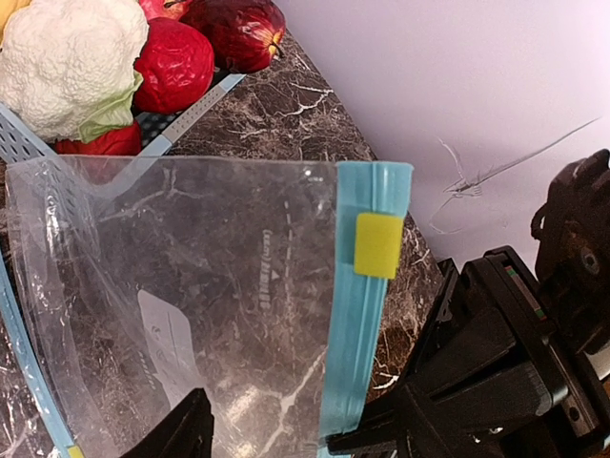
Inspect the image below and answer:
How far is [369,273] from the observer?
0.076 m

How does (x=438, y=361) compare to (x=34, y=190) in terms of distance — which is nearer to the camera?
(x=438, y=361)

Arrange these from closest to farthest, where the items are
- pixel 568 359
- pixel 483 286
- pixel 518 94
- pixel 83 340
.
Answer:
1. pixel 568 359
2. pixel 483 286
3. pixel 83 340
4. pixel 518 94

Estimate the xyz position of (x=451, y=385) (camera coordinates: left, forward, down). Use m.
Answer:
(-0.053, 0.096, 0.054)

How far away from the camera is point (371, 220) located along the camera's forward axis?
2.91 inches

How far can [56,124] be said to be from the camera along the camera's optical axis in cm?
13.7

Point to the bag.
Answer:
[211,287]

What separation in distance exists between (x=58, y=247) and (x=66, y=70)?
0.437 feet

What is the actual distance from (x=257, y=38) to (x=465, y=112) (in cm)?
44.6

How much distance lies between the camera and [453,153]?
1.816ft

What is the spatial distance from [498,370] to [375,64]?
596mm

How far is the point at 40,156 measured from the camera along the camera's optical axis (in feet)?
0.461

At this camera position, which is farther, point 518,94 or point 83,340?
point 518,94

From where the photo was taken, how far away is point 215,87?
24.0 cm

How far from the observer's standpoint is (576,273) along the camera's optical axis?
0.215 ft

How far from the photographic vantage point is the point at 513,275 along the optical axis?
11.9 centimetres

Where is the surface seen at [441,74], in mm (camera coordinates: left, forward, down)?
(-260, 503, -279)

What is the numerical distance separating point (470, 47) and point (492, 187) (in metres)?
0.263
